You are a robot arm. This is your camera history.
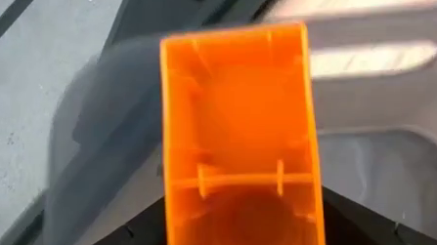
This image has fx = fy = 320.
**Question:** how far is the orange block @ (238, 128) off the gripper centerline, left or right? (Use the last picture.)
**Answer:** 0.4 centimeters left

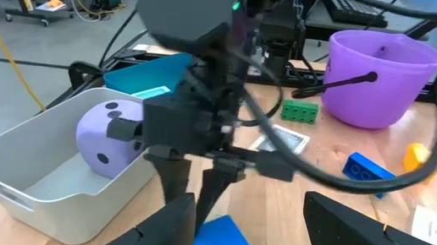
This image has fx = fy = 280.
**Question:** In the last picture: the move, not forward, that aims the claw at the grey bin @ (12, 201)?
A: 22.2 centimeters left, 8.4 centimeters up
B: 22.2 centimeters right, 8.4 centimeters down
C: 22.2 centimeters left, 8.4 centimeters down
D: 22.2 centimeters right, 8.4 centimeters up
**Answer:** C

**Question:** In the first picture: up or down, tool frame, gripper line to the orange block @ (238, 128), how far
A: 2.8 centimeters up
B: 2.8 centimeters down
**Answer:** A

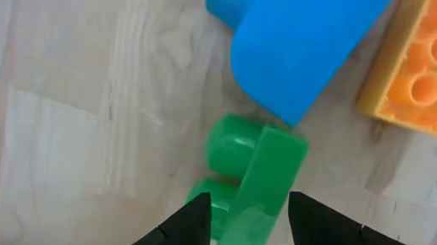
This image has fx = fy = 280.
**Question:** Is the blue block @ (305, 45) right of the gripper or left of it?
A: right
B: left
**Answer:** A

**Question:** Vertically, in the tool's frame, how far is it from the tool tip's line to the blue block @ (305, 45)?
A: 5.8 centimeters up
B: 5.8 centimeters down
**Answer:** A

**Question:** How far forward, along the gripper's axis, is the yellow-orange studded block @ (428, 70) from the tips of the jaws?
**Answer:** 1.3 centimeters

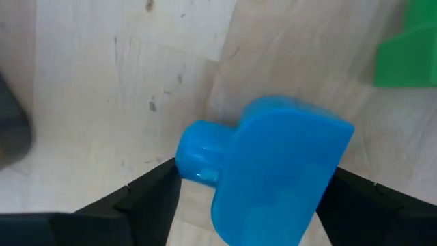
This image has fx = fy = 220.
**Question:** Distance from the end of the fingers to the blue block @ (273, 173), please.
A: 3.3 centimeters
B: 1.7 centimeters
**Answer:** A

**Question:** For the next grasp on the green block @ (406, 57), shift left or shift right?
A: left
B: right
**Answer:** B

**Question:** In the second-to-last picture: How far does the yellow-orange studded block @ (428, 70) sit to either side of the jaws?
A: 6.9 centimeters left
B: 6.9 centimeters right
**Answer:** B

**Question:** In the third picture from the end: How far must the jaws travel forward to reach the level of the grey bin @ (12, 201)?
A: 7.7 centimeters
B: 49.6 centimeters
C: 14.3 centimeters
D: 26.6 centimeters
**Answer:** C

